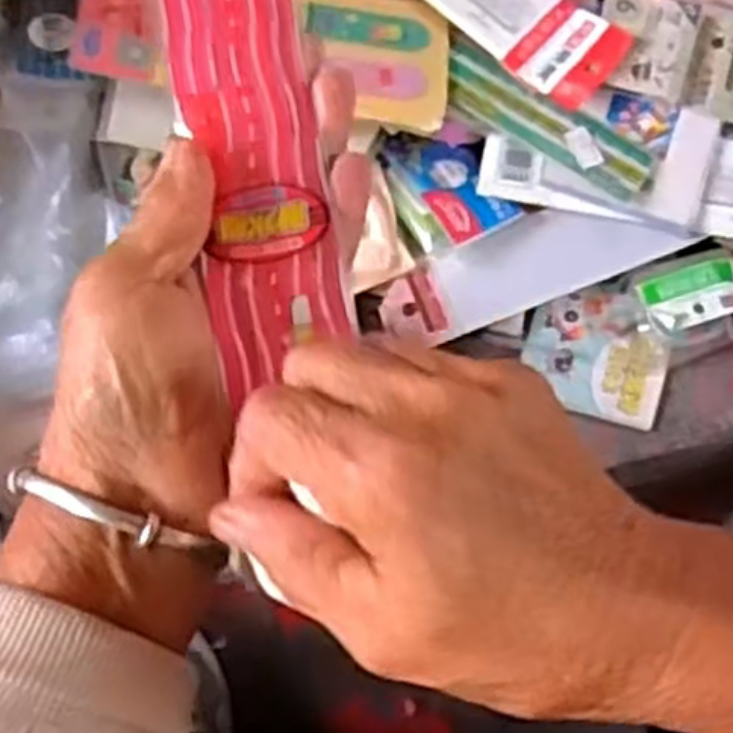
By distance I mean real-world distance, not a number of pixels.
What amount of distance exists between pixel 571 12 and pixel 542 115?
0.195 feet

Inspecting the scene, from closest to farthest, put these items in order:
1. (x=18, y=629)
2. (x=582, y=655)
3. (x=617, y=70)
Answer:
1. (x=582, y=655)
2. (x=18, y=629)
3. (x=617, y=70)

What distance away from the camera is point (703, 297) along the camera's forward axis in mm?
553

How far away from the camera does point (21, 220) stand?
1.834ft

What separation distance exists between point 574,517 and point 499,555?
0.073 ft

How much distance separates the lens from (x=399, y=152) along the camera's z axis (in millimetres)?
573

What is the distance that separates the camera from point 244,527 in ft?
0.895

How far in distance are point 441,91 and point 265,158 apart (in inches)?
9.73

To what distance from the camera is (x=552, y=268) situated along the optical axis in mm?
563

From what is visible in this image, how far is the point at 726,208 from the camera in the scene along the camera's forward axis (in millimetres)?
548

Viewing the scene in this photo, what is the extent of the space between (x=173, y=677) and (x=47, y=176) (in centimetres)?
33.6

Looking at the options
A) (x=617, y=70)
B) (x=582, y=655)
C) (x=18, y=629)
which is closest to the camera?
(x=582, y=655)

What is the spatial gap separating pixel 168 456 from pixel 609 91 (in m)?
0.355

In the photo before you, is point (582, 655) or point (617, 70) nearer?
point (582, 655)

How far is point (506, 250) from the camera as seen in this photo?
0.561 m

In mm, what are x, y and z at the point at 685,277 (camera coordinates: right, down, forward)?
(165, -46, 557)

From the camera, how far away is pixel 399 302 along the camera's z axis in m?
0.565

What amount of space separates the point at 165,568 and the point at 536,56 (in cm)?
36.8

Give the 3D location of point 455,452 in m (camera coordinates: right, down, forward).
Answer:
(0.020, 0.019, 0.238)

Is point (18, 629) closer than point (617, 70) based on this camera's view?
Yes

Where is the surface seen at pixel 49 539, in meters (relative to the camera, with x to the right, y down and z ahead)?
(-0.081, 0.044, 0.286)

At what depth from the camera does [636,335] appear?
1.853ft

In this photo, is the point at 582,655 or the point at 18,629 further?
the point at 18,629
